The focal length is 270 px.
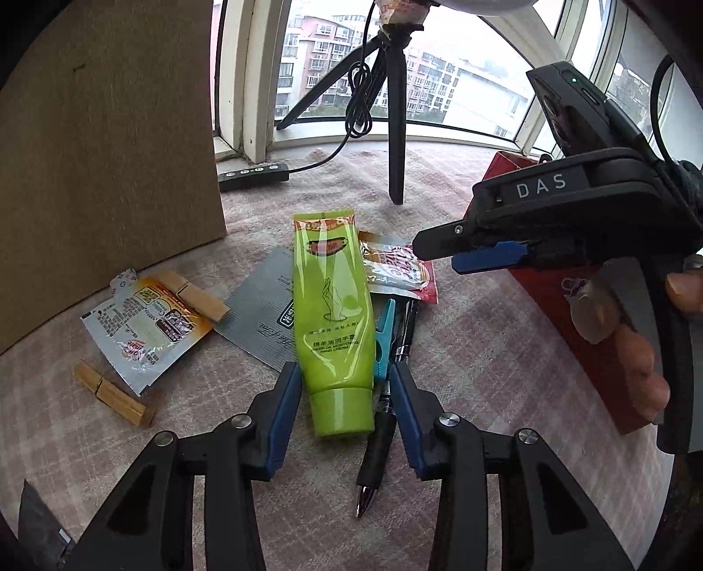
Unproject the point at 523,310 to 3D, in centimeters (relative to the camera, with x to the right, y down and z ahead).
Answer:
(15.3, 1.1, 19.8)

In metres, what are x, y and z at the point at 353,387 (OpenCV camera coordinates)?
(0.003, 0.038, 0.110)

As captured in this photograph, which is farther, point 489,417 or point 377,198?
point 377,198

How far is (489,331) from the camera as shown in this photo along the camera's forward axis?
177 millimetres

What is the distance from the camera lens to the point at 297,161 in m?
0.271

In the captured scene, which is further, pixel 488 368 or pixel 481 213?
pixel 488 368

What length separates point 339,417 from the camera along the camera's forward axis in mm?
102

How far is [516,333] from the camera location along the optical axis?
0.594ft

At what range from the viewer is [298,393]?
0.108 m

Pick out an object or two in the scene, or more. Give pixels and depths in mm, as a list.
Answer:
- red-and-white coffee creamer sachet [398, 269]: 182 mm
- teal clip [384, 338]: 144 mm
- tripod [393, 127]: 214 mm
- red box [567, 334]: 186 mm
- grey foil packet [259, 320]: 144 mm
- green hand cream tube [331, 316]: 135 mm

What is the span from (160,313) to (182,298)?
0.054 feet

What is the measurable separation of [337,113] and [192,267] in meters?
0.309

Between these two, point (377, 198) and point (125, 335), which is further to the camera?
point (377, 198)

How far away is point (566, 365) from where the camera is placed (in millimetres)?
172

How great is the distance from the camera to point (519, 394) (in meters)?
0.148

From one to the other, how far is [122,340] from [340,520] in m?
0.138

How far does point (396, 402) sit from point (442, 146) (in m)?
0.495

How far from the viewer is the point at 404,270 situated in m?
0.183
